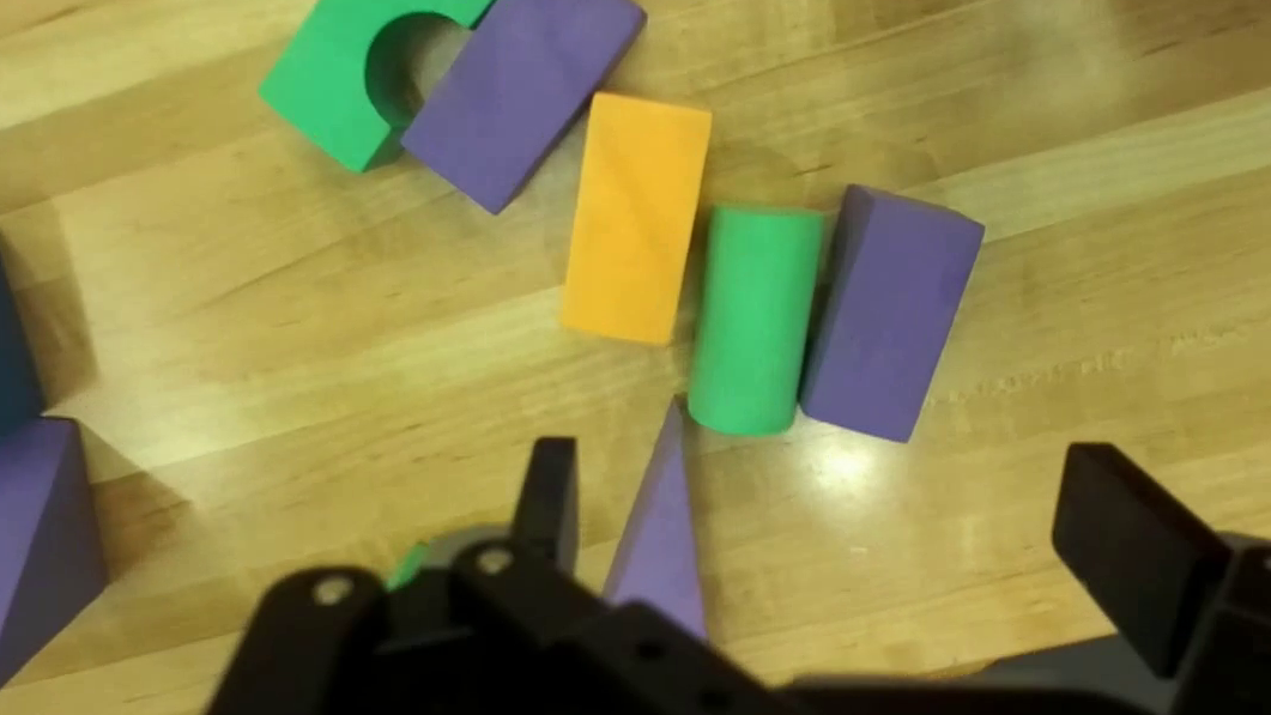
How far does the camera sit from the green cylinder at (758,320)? about 28.0 cm
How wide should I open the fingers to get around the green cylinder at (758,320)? about 3.6 cm
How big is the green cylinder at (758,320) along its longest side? about 7.5 cm
